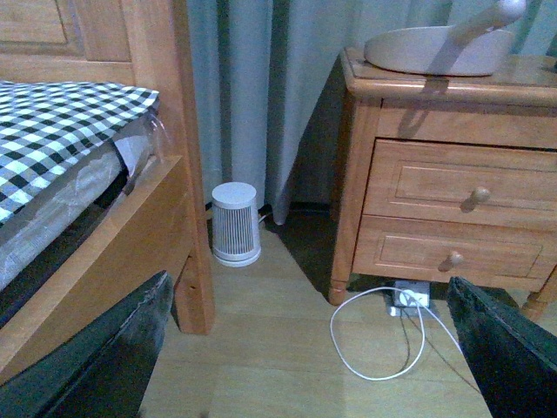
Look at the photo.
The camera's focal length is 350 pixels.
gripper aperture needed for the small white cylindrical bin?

11.7 centimeters

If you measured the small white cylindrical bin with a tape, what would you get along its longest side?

21.9 centimeters

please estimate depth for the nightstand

57.4 centimeters

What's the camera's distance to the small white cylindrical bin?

85.3 centimeters

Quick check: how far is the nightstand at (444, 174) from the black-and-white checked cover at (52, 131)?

54.6 centimeters

